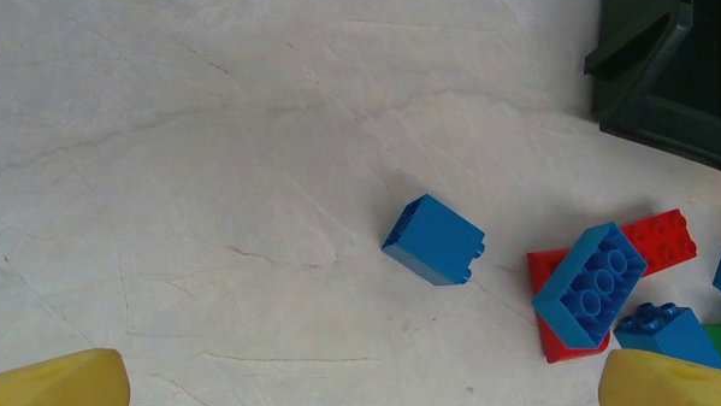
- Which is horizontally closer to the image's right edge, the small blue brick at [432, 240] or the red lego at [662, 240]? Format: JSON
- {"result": "the red lego"}
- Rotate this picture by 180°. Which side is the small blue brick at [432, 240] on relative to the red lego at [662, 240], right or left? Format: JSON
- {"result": "right"}
